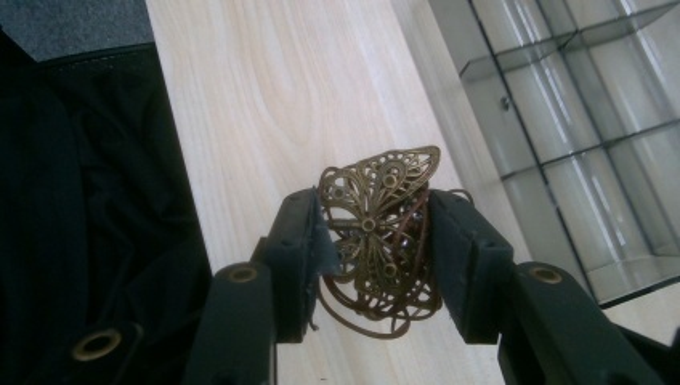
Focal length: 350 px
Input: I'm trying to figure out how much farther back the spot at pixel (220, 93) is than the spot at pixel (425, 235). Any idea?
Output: ~9.2 centimetres
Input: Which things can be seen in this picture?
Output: Gripper, bronze filigree piece, clear divided container, pale wood surface, black fabric
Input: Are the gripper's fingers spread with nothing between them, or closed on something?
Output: They are closed on something, holding it between the two fingers.
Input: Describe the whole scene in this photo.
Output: A black two-fingered gripper holds a bronze-coloured openwork metal piece with dark cord-like loops above a pale wood-grain surface. A clear container with compartments sits at the upper right. Black fabric lies along the left side, with a bit of grey-blue carpet-like flooring at the top left corner.
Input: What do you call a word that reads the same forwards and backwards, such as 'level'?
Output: It is called a palindrome.
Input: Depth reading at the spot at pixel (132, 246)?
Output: ~25.6 centimetres
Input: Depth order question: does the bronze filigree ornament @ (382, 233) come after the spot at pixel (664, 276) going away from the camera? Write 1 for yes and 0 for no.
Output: 0
